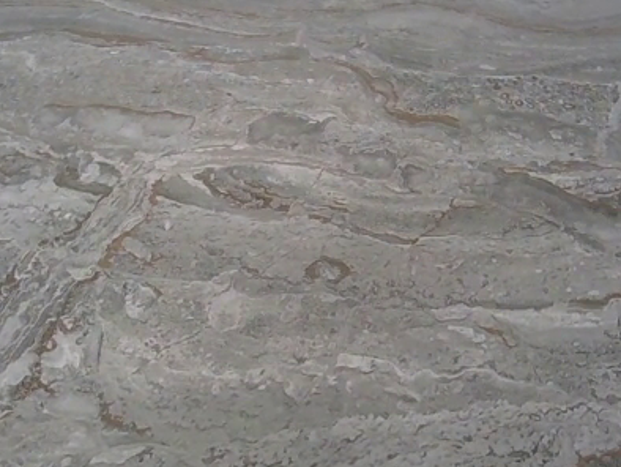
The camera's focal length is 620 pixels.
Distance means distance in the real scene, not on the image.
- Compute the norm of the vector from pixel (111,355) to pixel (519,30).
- approximately 247 millimetres
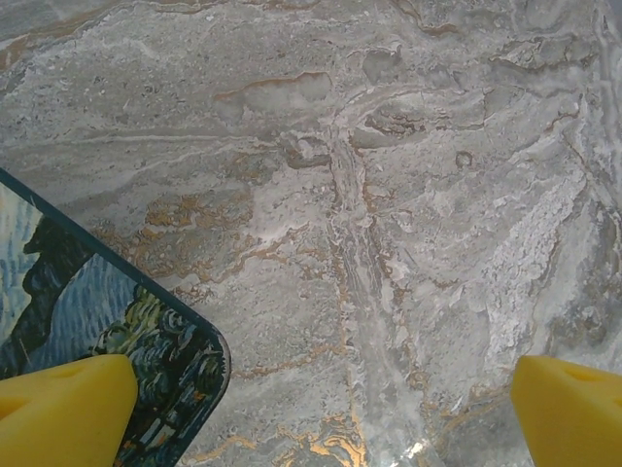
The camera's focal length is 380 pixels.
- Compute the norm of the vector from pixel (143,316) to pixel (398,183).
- approximately 162 millimetres
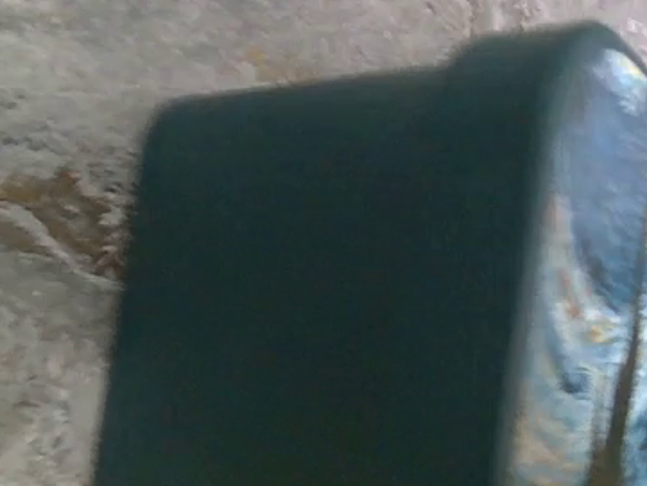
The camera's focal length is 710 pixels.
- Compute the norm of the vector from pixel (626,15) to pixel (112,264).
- approximately 242 millimetres
